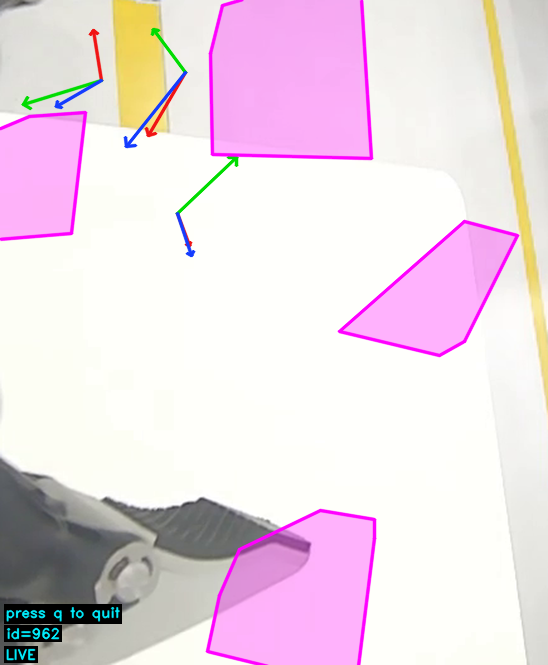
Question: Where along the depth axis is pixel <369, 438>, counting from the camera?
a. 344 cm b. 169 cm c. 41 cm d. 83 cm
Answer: c.

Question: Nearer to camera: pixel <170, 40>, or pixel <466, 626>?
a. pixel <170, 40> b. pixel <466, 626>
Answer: b.

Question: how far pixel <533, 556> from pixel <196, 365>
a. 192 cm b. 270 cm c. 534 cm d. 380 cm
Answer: a.

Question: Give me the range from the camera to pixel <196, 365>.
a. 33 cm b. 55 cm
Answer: a.

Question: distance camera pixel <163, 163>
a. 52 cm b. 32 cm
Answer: b.

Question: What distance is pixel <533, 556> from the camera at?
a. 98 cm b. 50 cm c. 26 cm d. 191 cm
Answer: d.

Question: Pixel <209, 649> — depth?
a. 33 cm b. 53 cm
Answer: a.

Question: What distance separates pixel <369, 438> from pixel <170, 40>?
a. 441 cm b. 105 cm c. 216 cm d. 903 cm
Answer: b.

